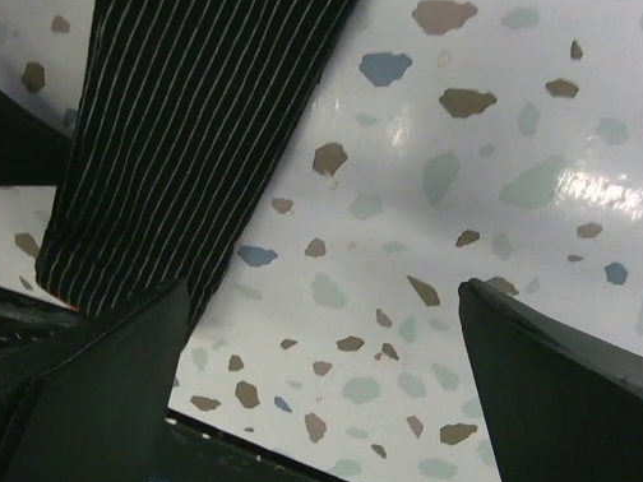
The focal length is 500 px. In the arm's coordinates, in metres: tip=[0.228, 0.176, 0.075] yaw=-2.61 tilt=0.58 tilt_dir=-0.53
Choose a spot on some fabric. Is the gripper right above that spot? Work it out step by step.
Fabric: at (222, 10)
Spot straight below the gripper: (370, 215)
Gap right in the image ~ -0.055 m
Gap up in the image ~ 0.078 m
Image right, in the arm's axes = (cos(yaw), sin(yaw)) = (cos(-2.61), sin(-2.61)) = (-0.862, -0.507)
Image up, in the arm's axes = (-sin(yaw), cos(yaw)) = (0.507, -0.862)
Move = gap right * image right + gap up * image up = -0.055 * (-0.862, -0.507) + 0.078 * (0.507, -0.862) = (0.087, -0.039) m
Goal = tip + move = (0.228, 0.176) + (0.087, -0.039) = (0.315, 0.137) m
Length of the move = sqrt(0.087**2 + (-0.039)**2) = 0.095 m
Lined up (within 0.02 m)? 0.095 >= 0.02, so no
